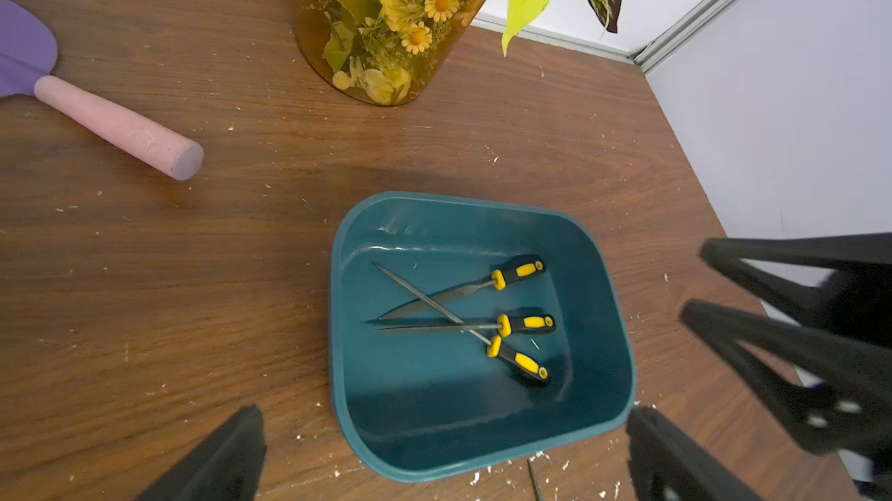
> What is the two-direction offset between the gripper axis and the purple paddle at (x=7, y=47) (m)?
Left: 0.280 m, up: 0.065 m.
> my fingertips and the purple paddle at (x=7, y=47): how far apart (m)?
Approximately 0.347 m.
